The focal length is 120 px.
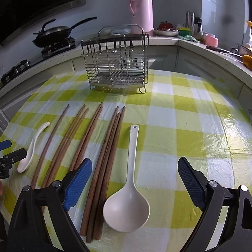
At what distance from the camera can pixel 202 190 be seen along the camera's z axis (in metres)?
0.061

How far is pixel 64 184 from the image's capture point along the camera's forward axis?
0.073 m

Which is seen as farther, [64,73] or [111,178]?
[64,73]

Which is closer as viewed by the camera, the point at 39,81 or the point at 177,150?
the point at 177,150

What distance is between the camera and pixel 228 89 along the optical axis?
309mm

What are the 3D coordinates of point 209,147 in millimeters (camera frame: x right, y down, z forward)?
(151, 39, 177)

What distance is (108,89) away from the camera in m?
0.328

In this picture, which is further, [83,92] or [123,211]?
[83,92]

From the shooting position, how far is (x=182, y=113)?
24.0 cm

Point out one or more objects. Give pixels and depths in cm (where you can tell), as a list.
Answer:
- long-handled cream ladle (127, 196): 13.7 cm
- pink jug (143, 13)
- chopsticks (103, 152): 19.0 cm
- wire utensil rack (115, 64)
- soup spoon (31, 147)

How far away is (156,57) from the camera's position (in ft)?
1.951

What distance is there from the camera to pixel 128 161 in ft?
0.572

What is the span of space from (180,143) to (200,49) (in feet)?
1.577

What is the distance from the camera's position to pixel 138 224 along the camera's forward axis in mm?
98

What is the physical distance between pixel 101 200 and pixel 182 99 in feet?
0.919

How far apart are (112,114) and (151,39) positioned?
49.8 cm

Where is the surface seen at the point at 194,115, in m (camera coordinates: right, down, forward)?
(0.149, -0.023, 0.231)

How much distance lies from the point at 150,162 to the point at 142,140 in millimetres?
43
